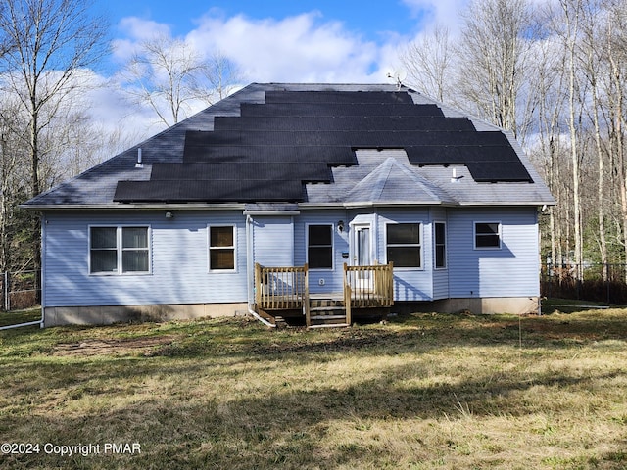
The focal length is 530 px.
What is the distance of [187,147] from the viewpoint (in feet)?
51.5

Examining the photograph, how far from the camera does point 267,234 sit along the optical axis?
13898mm

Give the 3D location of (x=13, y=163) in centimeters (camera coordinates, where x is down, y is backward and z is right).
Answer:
(-323, -2353, -1345)

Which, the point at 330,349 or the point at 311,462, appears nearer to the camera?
the point at 311,462

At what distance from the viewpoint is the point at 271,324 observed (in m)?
12.6

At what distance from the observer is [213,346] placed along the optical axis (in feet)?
34.5

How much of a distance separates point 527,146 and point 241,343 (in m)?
28.7

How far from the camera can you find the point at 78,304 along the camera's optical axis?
1377 cm

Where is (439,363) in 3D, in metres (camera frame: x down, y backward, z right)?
(2.09, -8.54, 2.05)

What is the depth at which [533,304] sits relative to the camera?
1497 cm

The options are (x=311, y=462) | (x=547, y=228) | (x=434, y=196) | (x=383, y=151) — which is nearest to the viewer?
(x=311, y=462)

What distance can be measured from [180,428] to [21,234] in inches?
962

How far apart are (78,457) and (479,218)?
12.3 metres

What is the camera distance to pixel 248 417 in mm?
6012

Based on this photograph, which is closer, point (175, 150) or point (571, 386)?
point (571, 386)

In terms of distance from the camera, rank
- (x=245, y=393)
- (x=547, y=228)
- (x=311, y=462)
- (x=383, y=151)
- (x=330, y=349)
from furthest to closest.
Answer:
(x=547, y=228), (x=383, y=151), (x=330, y=349), (x=245, y=393), (x=311, y=462)

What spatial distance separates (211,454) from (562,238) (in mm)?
39989

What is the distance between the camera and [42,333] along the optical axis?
1265 cm

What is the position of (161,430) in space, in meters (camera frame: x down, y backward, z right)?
(2.09, -5.62, -1.63)

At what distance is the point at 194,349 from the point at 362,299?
4.42 metres

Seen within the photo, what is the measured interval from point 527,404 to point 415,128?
473 inches

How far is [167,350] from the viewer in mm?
10203

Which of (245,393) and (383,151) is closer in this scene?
(245,393)
